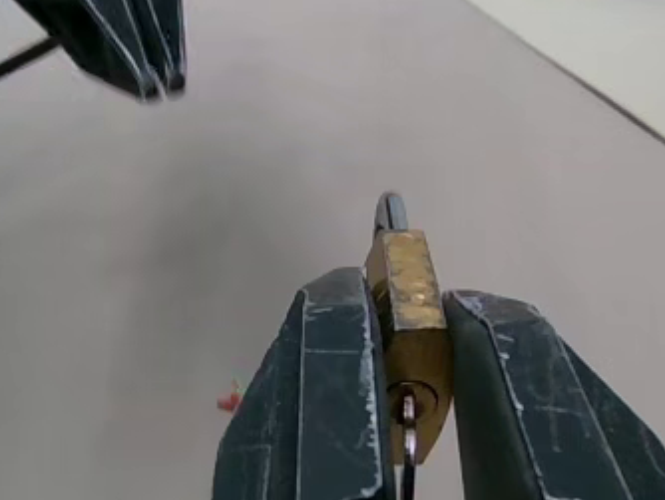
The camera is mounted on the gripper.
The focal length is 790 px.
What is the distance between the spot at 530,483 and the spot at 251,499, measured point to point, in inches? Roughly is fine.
1 inch
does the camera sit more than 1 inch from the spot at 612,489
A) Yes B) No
A
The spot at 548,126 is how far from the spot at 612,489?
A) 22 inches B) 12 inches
B
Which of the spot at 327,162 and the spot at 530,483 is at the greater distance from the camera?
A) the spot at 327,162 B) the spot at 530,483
A
